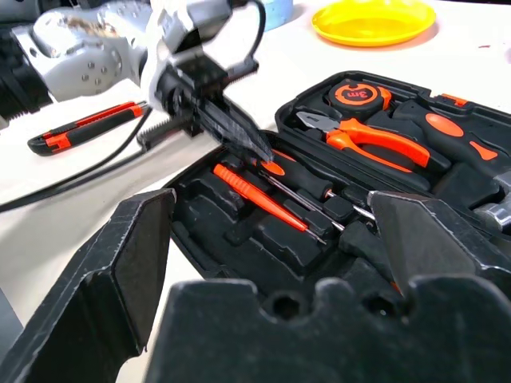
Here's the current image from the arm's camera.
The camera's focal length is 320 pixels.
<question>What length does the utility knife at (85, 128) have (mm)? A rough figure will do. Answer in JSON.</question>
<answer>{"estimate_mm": 136}</answer>
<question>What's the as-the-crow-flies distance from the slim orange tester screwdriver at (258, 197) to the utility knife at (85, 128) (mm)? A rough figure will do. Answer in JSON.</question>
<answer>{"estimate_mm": 250}</answer>
